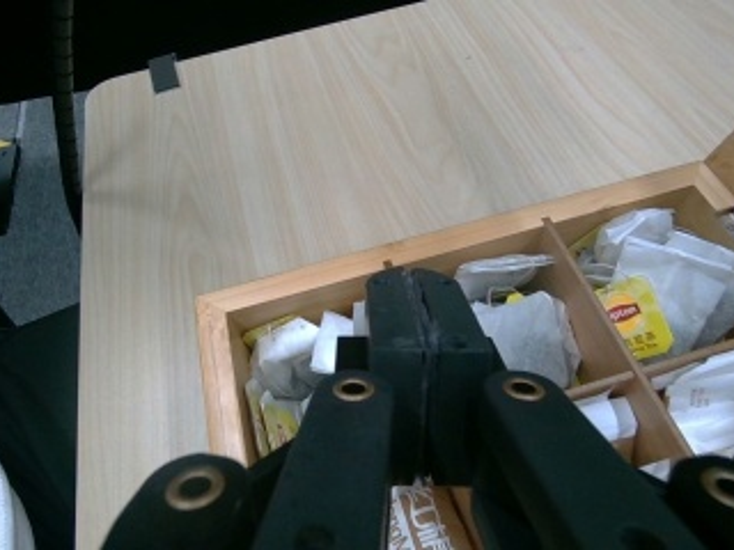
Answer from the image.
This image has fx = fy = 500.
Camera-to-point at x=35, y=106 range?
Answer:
1.37 meters
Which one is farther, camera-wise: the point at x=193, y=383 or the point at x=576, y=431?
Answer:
The point at x=193, y=383
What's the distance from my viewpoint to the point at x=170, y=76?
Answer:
0.40 meters
